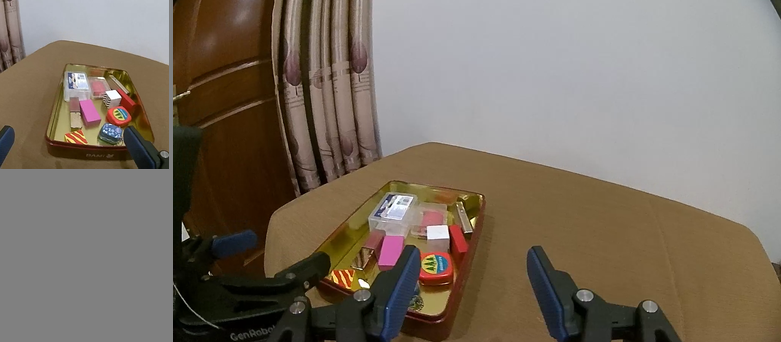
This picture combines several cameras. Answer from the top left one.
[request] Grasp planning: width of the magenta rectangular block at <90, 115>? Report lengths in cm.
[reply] Approximately 3.3 centimetres
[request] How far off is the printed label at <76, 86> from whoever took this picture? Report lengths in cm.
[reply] Approximately 31.4 centimetres
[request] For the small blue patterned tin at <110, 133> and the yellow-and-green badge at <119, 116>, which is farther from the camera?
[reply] The yellow-and-green badge
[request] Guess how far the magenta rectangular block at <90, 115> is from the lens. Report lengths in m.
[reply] Approximately 0.257 metres
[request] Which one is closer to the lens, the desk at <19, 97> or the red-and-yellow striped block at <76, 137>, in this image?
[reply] The red-and-yellow striped block
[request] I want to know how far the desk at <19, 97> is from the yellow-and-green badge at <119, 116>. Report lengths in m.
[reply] Approximately 0.259 metres
